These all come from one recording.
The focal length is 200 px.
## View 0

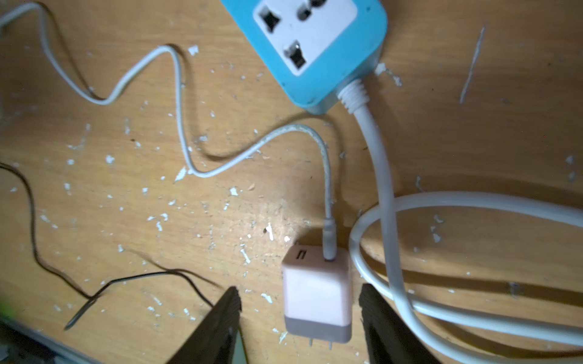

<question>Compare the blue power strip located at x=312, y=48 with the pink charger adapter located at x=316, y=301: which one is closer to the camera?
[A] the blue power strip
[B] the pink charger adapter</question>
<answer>A</answer>
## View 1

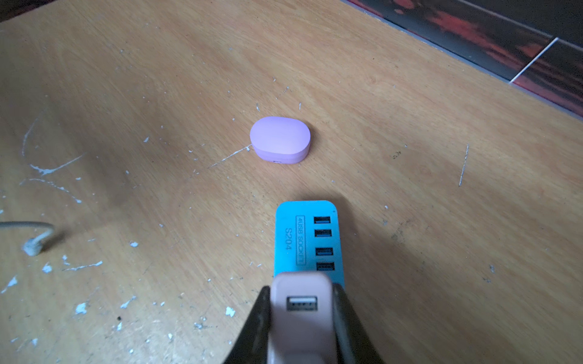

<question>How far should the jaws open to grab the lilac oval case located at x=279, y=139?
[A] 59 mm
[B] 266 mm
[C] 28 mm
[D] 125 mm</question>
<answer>A</answer>
